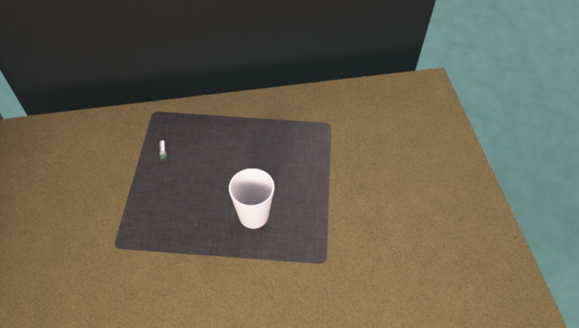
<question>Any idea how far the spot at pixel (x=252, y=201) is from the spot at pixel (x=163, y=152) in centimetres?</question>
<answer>23.5</answer>
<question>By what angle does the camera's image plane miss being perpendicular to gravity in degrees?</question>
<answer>35</answer>
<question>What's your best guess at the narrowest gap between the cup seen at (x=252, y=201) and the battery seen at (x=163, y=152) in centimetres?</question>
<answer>20.6</answer>
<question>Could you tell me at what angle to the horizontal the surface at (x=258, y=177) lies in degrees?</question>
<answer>83</answer>
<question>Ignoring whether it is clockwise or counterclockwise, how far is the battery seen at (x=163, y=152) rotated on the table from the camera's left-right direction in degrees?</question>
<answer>79</answer>
